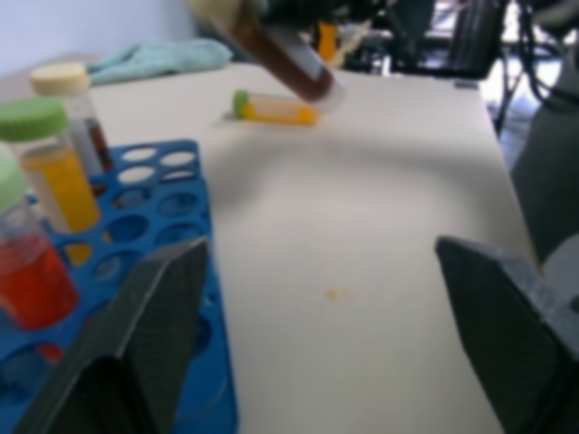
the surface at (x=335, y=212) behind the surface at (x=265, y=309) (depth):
0.08 meters
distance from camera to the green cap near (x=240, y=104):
0.44 meters
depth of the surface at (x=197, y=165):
0.28 meters
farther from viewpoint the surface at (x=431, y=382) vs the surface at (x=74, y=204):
The surface at (x=74, y=204)
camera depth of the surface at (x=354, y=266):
0.25 meters
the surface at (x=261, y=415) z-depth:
0.17 meters
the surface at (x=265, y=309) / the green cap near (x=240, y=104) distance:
0.30 meters
